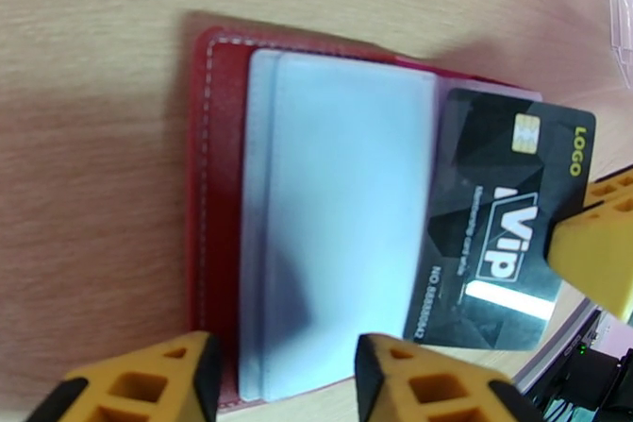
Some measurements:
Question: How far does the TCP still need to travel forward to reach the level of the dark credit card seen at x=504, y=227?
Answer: around 2.8 centimeters

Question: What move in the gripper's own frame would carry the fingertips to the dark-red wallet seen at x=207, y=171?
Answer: 1.8 centimeters to the left, then 4.2 centimeters up, then 1.7 centimeters forward

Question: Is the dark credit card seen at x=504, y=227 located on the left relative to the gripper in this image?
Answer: no

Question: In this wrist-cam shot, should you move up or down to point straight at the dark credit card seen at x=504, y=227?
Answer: up

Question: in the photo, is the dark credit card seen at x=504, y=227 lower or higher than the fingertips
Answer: higher

